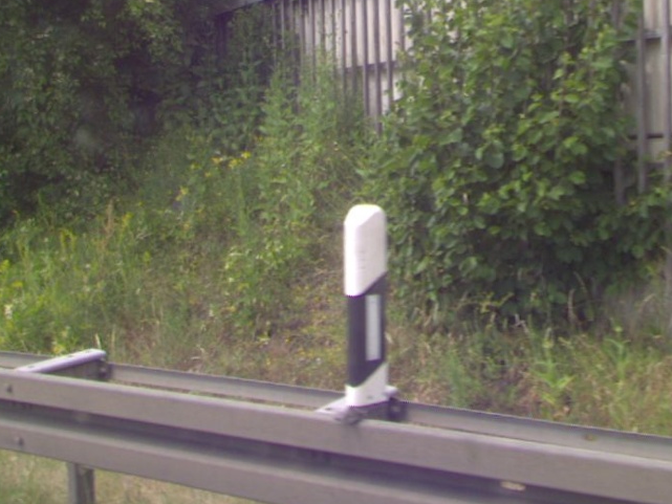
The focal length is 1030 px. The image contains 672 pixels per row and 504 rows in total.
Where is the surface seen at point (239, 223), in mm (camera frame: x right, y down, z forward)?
(-829, -240, 8843)

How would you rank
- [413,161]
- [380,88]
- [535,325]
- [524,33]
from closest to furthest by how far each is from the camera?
[524,33] → [535,325] → [413,161] → [380,88]

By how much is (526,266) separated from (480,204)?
51cm

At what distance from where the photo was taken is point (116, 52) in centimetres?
1005

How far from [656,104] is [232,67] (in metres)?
5.38

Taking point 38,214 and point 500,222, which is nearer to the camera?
point 500,222

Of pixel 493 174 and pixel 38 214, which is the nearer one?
pixel 493 174

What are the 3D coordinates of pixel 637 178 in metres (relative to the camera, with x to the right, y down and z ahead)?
(1.82, -0.43, 6.23)

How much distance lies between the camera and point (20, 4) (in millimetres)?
9232

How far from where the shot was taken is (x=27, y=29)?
9.49 m

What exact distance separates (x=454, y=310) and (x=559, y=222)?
78 centimetres

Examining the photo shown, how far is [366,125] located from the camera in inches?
346

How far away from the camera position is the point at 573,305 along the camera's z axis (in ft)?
19.8

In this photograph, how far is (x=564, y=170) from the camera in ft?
19.1

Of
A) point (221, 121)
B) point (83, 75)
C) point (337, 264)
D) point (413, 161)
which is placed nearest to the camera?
point (413, 161)

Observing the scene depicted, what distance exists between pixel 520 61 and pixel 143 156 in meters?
5.55

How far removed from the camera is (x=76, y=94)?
1000 centimetres

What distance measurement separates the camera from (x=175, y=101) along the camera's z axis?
10722 millimetres

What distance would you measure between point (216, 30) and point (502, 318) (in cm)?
632

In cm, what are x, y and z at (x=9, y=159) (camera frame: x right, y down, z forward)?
(-328, -90, 1029)

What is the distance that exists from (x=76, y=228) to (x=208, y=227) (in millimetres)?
1740

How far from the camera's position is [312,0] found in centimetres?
965

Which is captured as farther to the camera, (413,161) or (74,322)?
(74,322)
